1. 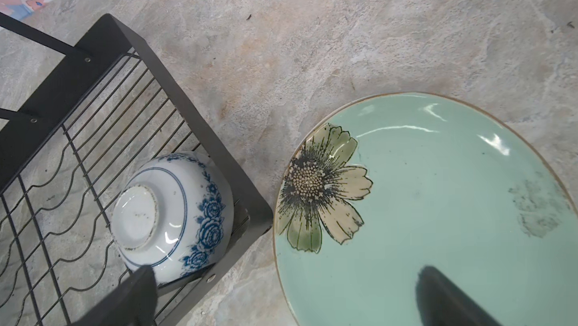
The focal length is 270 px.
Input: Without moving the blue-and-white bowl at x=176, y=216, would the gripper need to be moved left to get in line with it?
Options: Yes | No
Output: Yes
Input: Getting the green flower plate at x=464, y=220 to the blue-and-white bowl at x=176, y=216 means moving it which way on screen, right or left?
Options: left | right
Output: left
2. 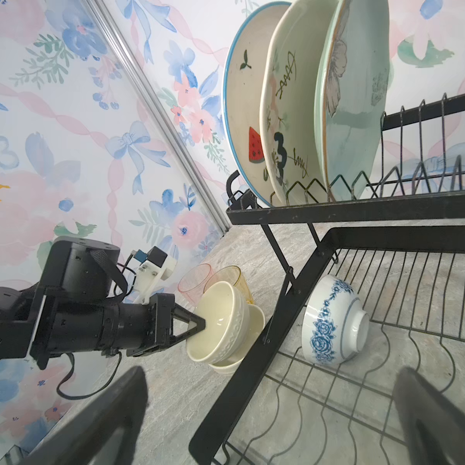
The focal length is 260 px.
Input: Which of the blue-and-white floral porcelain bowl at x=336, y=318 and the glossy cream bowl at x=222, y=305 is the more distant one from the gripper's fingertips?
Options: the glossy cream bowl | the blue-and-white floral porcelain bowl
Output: the glossy cream bowl
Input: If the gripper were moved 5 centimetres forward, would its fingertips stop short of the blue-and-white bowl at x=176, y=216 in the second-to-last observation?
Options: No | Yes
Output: Yes
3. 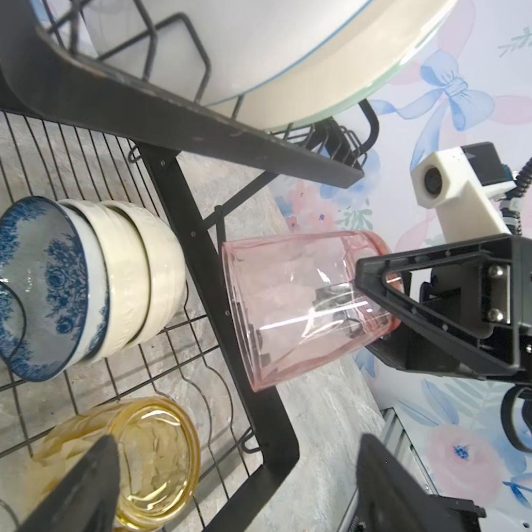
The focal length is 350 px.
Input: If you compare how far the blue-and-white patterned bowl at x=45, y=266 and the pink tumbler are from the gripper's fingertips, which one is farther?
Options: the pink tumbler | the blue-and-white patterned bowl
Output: the blue-and-white patterned bowl
